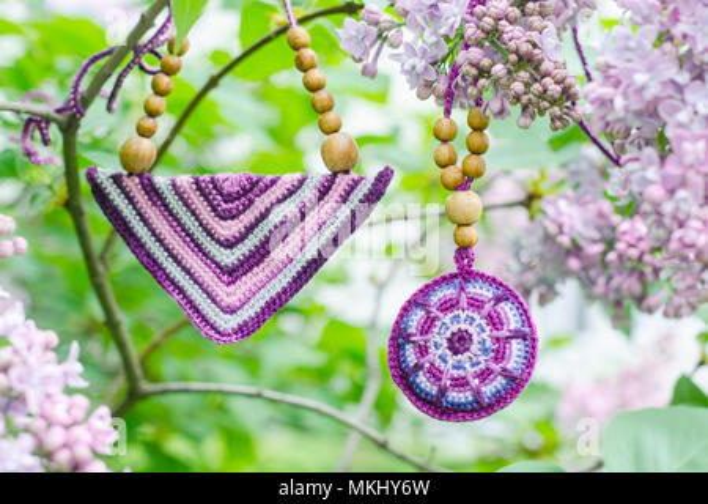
- What does the twig located at (287, 400) measure across? Answer in a sentence.
- To grasp the twig located at (287, 400), the gripper must open about 0.4 cm.
- Width of the crocheted round medallion located at (463, 345) please. Answer in a sentence.
- Measured across, the crocheted round medallion located at (463, 345) comes to 5.0 cm.
- The twig located at (287, 400) — how long is it? Answer in a sentence.
- Based on the photo, the length of the twig located at (287, 400) is estimated at 13.1 cm.
- What distance is the twig located at (287, 400) from the camera at? Answer in a sentence.
- From the look of it, the twig located at (287, 400) is 45.3 cm from the camera.
- What is the distance between the camera and the crocheted round medallion located at (463, 345)? Answer in a sentence.
- From where the picture was taken, the crocheted round medallion located at (463, 345) is about 36.3 cm away.
- In the actual world, the twig located at (287, 400) is how far from the crocheted round medallion located at (463, 345)? Answer in a sentence.
- The twig located at (287, 400) and the crocheted round medallion located at (463, 345) sit about 11.4 cm from each other.
